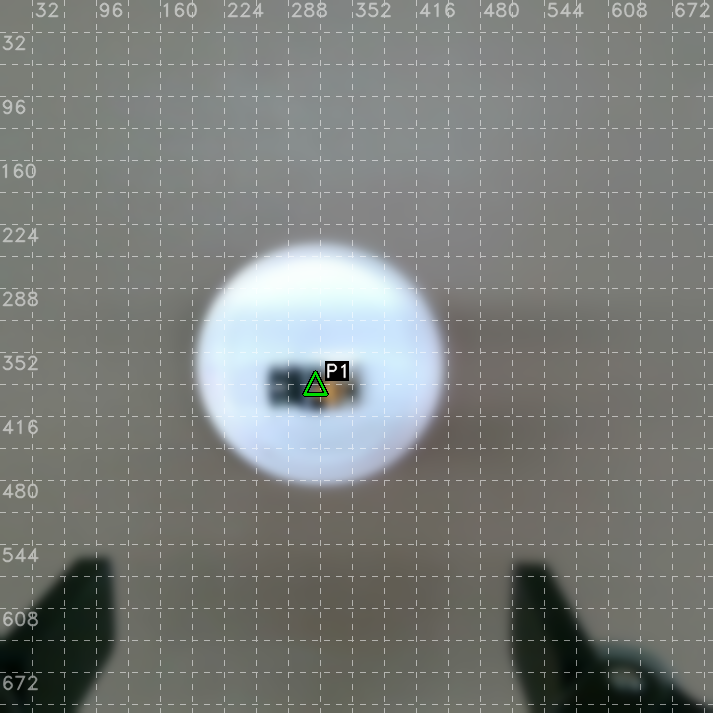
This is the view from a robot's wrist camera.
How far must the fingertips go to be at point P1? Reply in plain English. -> Close to 33 cm.
